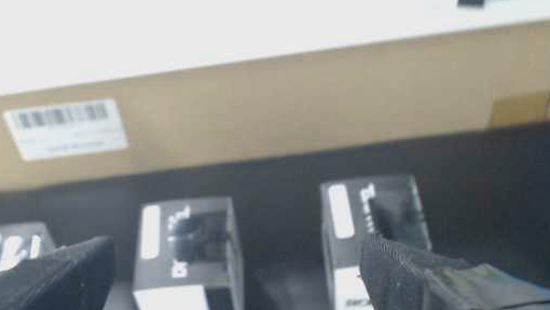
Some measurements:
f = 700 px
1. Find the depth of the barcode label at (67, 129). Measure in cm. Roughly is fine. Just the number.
44
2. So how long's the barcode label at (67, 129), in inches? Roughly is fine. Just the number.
3
